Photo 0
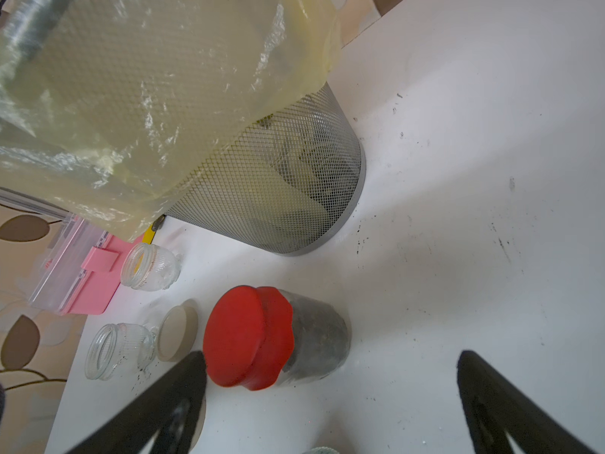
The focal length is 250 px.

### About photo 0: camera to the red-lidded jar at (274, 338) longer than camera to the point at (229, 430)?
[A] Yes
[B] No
B

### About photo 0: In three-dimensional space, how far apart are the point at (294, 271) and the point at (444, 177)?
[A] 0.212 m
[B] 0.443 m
A

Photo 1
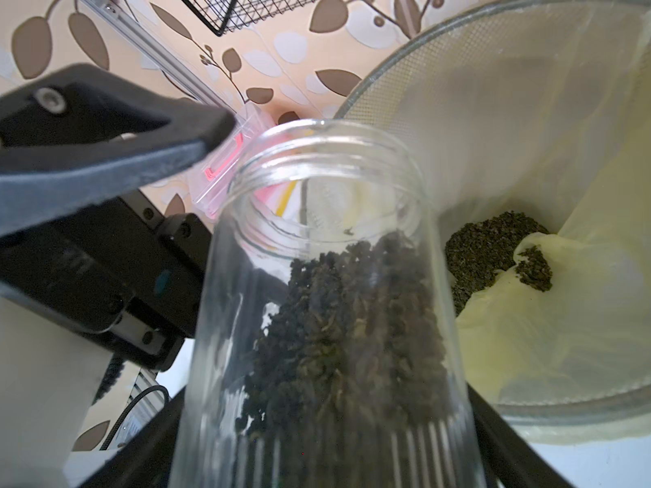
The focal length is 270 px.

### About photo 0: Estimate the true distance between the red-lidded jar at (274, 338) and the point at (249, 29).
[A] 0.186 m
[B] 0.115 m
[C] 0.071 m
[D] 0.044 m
A

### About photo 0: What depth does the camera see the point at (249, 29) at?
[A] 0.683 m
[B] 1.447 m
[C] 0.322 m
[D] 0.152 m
D

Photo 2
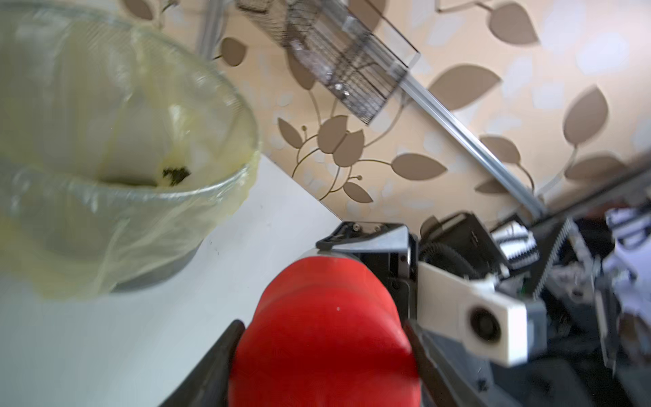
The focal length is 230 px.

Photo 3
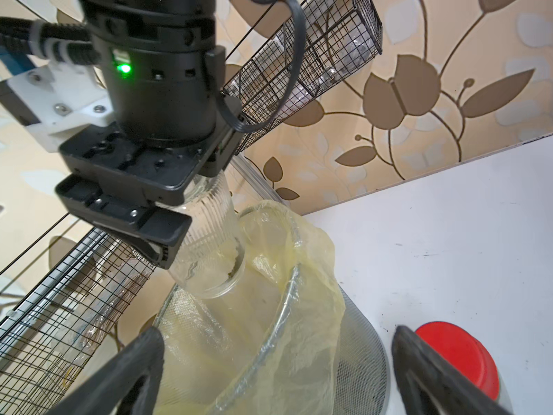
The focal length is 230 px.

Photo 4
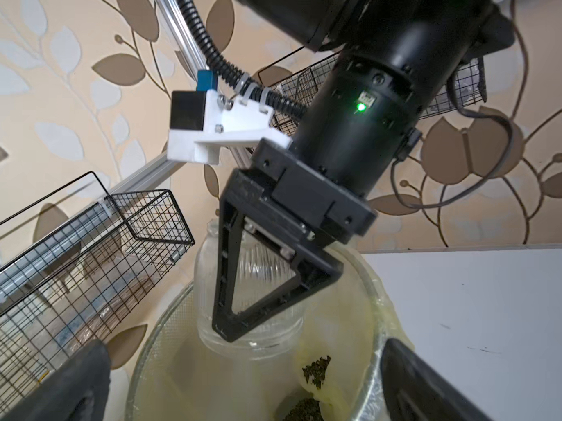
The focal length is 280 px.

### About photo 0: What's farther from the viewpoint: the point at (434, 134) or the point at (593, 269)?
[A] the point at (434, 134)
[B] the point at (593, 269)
A

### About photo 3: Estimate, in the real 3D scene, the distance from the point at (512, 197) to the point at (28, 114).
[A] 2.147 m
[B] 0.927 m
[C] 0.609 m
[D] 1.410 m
C

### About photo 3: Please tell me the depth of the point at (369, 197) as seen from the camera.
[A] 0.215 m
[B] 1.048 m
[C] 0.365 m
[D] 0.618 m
D

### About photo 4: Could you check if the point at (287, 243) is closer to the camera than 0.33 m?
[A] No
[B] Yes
B

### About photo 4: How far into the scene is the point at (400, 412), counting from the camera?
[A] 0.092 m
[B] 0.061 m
A

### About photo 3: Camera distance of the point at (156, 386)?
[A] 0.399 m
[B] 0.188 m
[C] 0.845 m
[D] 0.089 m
D

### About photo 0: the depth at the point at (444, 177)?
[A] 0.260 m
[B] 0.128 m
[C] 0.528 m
A

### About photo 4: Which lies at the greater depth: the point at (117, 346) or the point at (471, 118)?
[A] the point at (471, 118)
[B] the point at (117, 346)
A

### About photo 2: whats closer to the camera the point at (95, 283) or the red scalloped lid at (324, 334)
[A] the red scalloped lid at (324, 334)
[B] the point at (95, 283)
A

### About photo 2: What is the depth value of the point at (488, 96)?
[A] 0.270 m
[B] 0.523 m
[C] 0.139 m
B

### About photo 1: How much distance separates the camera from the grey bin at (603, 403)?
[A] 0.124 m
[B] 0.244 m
A

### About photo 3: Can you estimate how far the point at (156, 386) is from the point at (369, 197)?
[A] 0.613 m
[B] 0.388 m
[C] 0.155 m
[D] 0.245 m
A

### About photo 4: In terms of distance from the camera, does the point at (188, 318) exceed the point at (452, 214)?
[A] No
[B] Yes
A

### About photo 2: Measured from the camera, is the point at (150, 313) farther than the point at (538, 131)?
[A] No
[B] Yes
A

